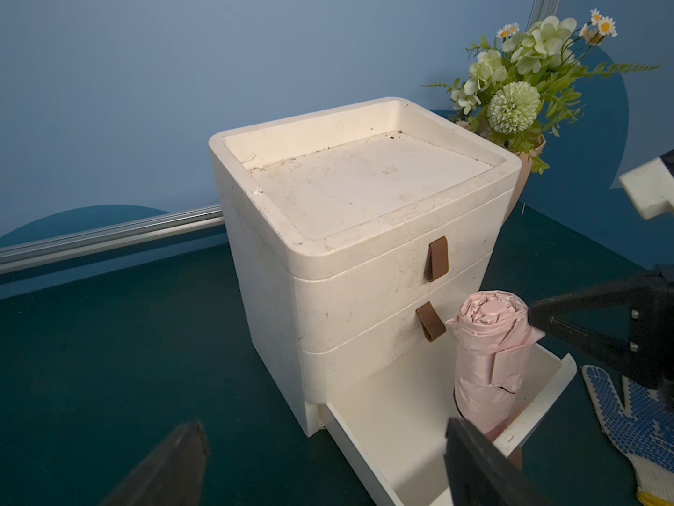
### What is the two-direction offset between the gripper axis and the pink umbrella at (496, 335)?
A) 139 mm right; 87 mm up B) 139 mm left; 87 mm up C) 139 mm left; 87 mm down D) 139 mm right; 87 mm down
D)

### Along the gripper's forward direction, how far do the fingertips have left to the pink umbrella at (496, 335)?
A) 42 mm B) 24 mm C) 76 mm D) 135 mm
D)

